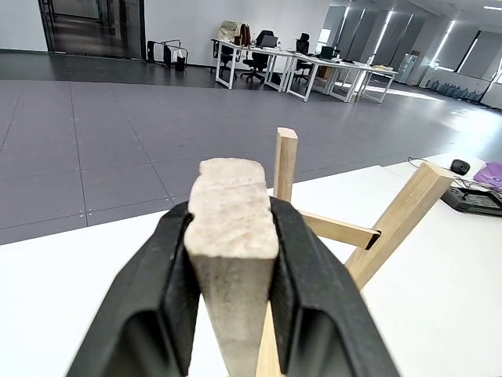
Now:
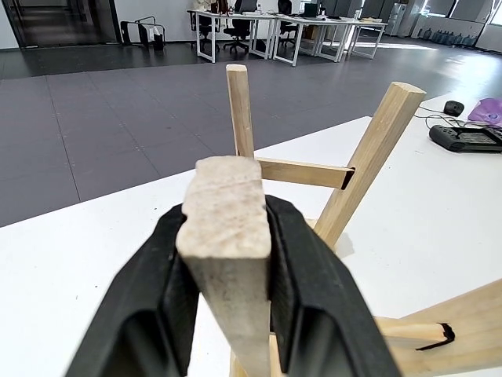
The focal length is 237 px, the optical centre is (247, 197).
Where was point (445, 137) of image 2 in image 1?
[452, 196]
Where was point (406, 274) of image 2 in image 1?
[415, 338]
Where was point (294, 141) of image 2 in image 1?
[309, 184]
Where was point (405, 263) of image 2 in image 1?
[414, 326]
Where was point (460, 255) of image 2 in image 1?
[466, 323]
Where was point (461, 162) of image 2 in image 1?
[467, 224]
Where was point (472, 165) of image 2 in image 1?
[477, 227]
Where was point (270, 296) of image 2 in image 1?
on the gripper
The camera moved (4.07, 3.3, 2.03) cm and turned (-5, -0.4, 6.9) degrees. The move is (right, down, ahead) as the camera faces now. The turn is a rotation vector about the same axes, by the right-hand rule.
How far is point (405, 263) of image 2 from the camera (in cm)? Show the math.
Match in image 1: (414, 326)
Lens distortion: small
Corrected for the turn = (414, 326) rotated by (5, 0.4, -6.9) degrees = (423, 281)
Disparity in x = 423 - 405 = 18 px
Pixels from centre = 423 - 247 = 176 px
Depth = (focal length × move right - pixels from centre × move ahead) / disparity = (237 × 4.07 - 176 × 2.03) / 18 = (964.59 - 357.28) / 18 = 607.31 / 18 = 33.7 cm
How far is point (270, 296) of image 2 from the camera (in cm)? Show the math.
Match in image 1: it moves with the camera, so can't triangulate
Depth by eye ≈ 7.5 cm
